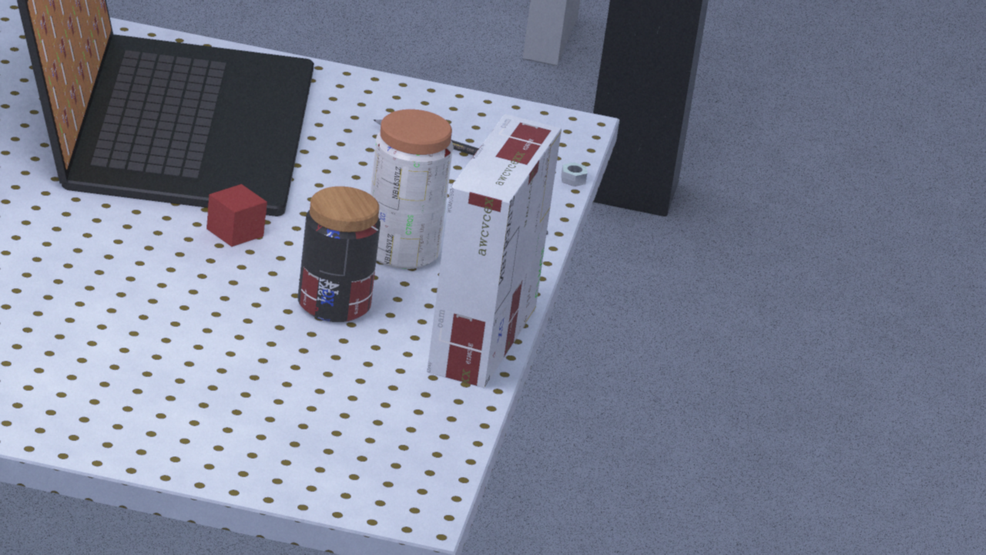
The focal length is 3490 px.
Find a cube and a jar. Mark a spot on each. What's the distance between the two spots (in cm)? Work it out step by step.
Cube: at (236, 215), depth ≈ 350.0 cm
Jar: at (339, 254), depth ≈ 337.1 cm
Difference in the image plane ≈ 11.6 cm
Depth difference = 350.0 − 337.1 = 12.9 cm
Total distance = √(difference in the image plane² + depth difference²) = √(11.6² + 12.9²) = 17.3 cm
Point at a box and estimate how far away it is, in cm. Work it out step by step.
Position in the image: (493, 250)
Edges: (473, 385), (512, 116)
Apparent size = √((512 − 473)² + (385 − 116)²) = 272 px
True size ≈ 26.4 cm
Depth = focal length × true size / apparent size = 3490 × 26.4 / 272 = 338.7 cm
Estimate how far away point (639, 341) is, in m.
4.706
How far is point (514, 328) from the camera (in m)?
3.407
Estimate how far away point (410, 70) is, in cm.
530.8
